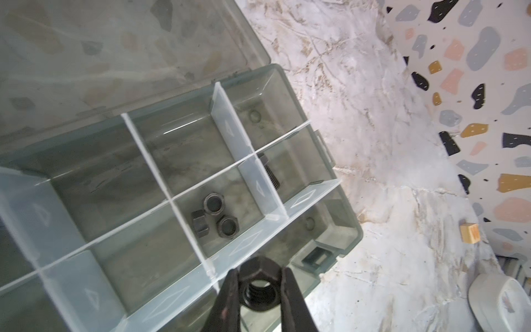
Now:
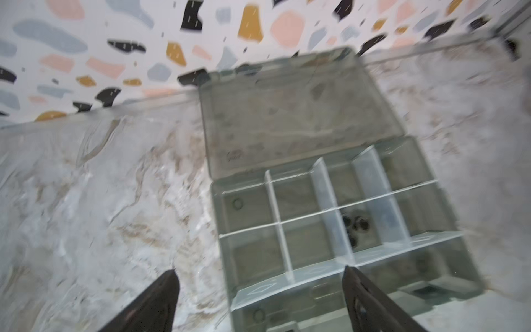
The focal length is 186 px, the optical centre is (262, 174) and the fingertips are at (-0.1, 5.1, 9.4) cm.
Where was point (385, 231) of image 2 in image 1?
[262, 201]
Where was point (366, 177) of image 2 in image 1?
[228, 132]
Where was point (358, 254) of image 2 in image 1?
[235, 245]
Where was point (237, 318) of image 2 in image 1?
out of view
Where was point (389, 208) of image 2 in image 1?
[259, 169]
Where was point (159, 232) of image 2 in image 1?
out of view
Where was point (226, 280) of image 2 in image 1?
out of view
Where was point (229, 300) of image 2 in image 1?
out of view
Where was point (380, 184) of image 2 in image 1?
[241, 140]
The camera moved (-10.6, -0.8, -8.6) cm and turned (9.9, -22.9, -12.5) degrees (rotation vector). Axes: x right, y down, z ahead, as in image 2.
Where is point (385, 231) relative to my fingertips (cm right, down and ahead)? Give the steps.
Match in image 1: (262, 201)
Lens distortion: small
With the camera's turn undone = (262, 201) rotated by (-9.9, 22.9, 12.5) degrees = (331, 247)
Disparity in x = 331 - 385 = -54 px
Pixels from centre = 331 - 262 = 69 px
Depth = (focal length × move right - pixels from centre × move ahead) / disparity = (186 × (-10.6) - 69 × (-8.6)) / (-54) = (-1971.6 - (-593.4)) / (-54) = -1378.2 / (-54) = 25.5 cm
Right of the camera ≈ 16.8 cm
Down from the camera ≈ 7.4 cm
Offset = (right, down, depth) - fingertips = (16.8, 7.4, 25.5) - (-0.1, 5.1, 9.4) = (16.9, 2.3, 16.1) cm
Between the fingers? no
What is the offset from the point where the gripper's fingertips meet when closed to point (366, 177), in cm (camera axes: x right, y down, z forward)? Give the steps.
Match in image 1: (228, 132)
Lens distortion: small
With the camera's turn undone = (228, 132) rotated by (-9.9, 22.9, 12.5) degrees = (309, 167)
Disparity in x = 309 - 366 = -57 px
Pixels from centre = 309 - 262 = 47 px
Depth = (focal length × move right - pixels from centre × move ahead) / disparity = (186 × (-10.6) - 47 × (-8.6)) / (-57) = (-1971.6 - (-404.2)) / (-57) = -1567.4 / (-57) = 27.5 cm
Right of the camera = (x - centre x) × depth / focal length = (366 - 262) × 27.5 / 186 = 15.4 cm
Down from the camera = (y - centre y) × depth / focal length = (177 - 174) × 27.5 / 186 = 0.4 cm
Offset = (right, down, depth) - fingertips = (15.4, 0.4, 27.5) - (-0.1, 5.1, 9.4) = (15.5, -4.7, 18.1) cm
Between the fingers? no
